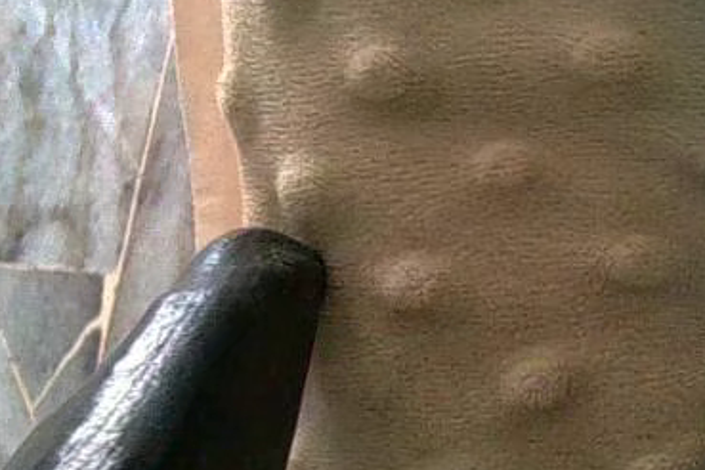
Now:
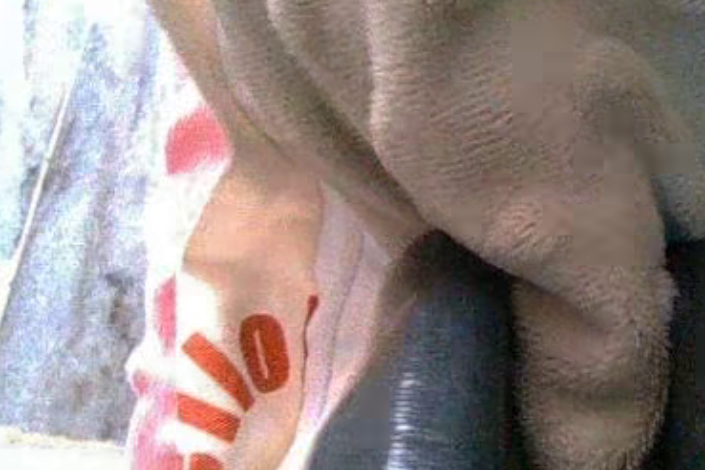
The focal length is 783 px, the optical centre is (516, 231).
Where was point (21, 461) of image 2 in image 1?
hidden
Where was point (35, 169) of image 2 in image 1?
[130, 184]
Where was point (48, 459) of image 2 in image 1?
hidden
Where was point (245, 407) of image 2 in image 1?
hidden
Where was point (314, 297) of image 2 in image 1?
hidden
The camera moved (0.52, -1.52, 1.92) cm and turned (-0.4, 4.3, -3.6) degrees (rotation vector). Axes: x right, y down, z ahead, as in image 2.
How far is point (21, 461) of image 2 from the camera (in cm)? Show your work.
In image 1: hidden, so can't triangulate
Depth by eye: about 47.8 cm
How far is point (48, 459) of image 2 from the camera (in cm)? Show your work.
In image 1: hidden, so can't triangulate
Depth by eye: about 47.7 cm
